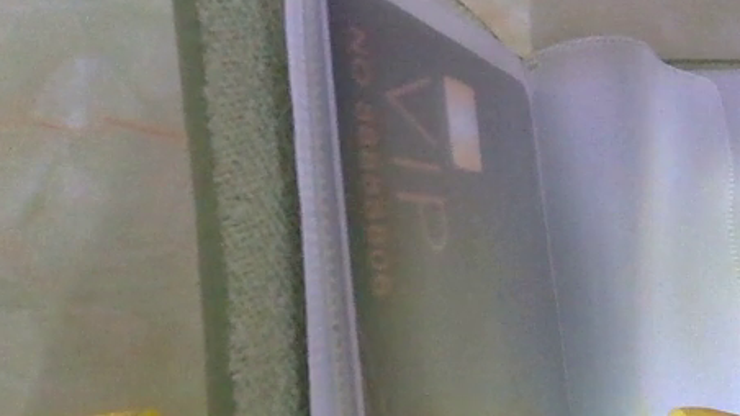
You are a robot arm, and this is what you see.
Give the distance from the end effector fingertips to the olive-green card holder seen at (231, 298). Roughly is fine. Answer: That's about 5 centimetres.
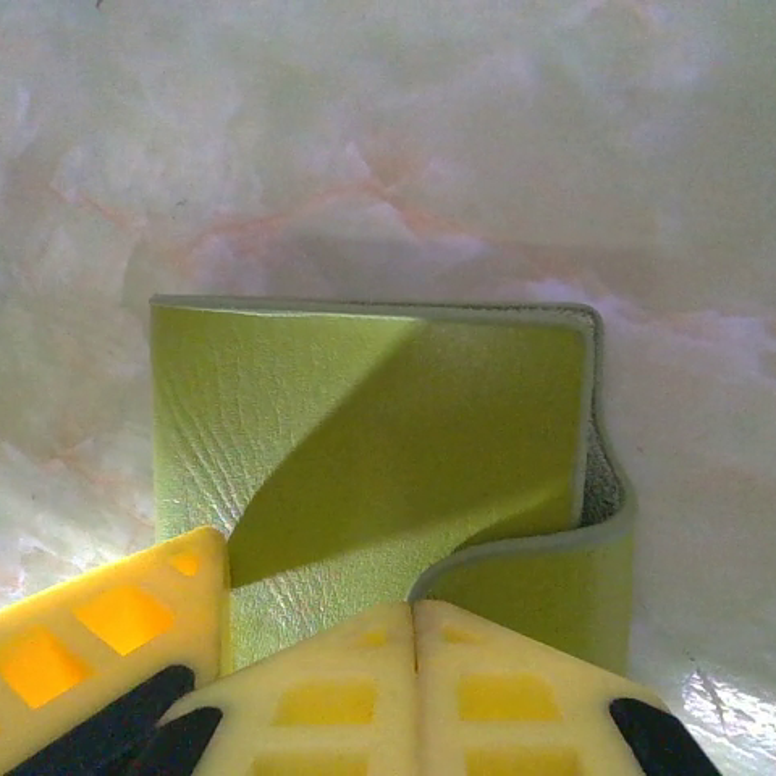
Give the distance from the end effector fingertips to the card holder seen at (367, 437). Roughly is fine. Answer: That's about 3 centimetres.
